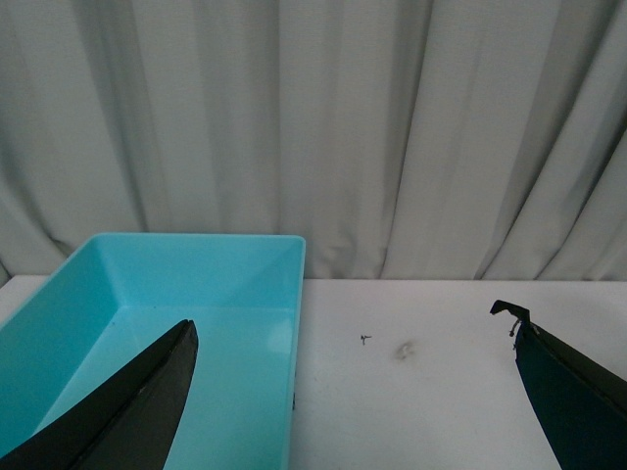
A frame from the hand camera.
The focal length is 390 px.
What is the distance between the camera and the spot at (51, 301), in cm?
36.8cm or so.
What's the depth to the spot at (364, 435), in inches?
13.7in, roughly.
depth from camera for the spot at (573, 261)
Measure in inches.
The camera is 20.7in from the spot at (573, 261).
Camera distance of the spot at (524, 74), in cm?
It's about 36.7cm away.
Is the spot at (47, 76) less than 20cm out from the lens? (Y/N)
N
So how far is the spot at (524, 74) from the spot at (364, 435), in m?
roughly 0.366m
